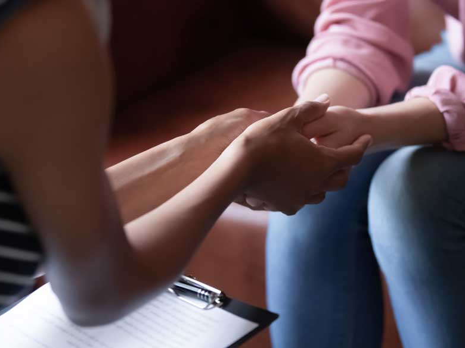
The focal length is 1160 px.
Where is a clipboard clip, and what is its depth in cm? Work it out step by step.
Pixel: (197, 293)
Opposite edges: (173, 285), (223, 302)
Apparent size = √((223 - 173)² + (302 - 285)²) = 53 px
Physical size ≈ 5.5 cm
Distance from the camera = focal length · physical size / apparent size = 1160 · 5.5 / 53 = 120.4 cm
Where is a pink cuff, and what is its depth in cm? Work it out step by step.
Pixel: (329, 63)
Opposite edges: (293, 69), (373, 84)
Apparent size = √((373 - 293)² + (84 - 69)²) = 81 px
Physical size ≈ 10.4 cm
Distance from the camera = focal length · physical size / apparent size = 1160 · 10.4 / 81 = 148.9 cm
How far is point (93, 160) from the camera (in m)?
0.90
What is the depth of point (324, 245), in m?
1.36
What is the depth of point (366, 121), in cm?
132.2
